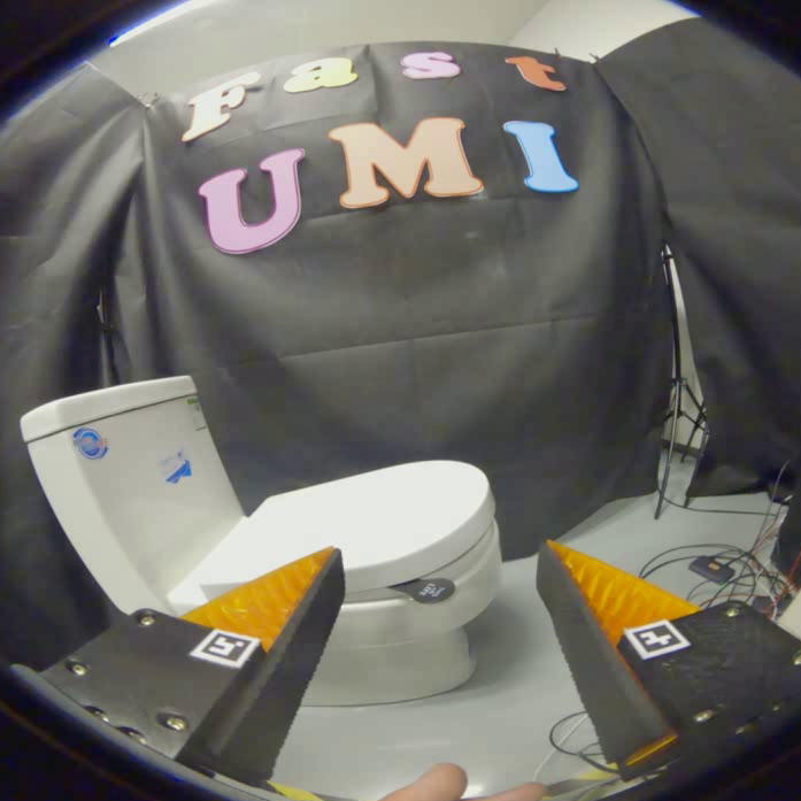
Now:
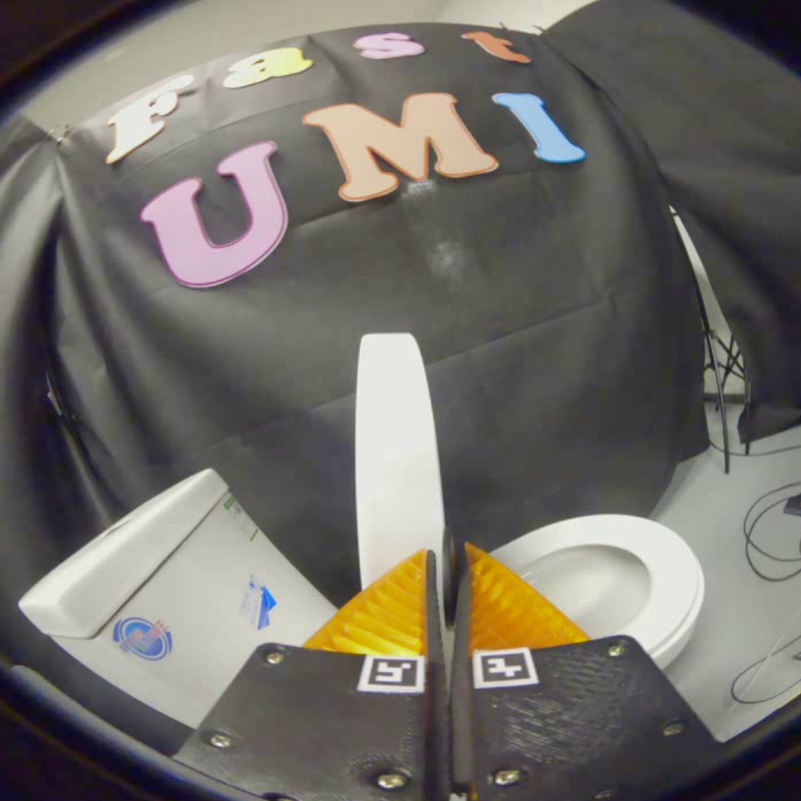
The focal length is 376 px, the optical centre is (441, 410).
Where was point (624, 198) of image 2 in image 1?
[607, 232]
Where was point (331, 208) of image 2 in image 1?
[334, 210]
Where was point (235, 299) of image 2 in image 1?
[249, 266]
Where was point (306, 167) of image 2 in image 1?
[324, 173]
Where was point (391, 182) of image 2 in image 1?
[383, 195]
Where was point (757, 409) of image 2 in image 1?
[714, 468]
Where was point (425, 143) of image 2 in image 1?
[422, 164]
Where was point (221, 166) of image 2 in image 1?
[262, 163]
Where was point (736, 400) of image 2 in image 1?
[695, 454]
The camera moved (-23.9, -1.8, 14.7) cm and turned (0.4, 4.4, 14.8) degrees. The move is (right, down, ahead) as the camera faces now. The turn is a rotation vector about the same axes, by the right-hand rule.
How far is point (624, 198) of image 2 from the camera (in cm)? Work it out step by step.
Same point in image 1: (607, 232)
Lens distortion: too large to triangulate
Depth: about 73.8 cm
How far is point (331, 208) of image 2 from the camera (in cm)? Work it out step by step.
Same point in image 1: (334, 210)
Lens distortion: too large to triangulate
Depth: about 62.1 cm
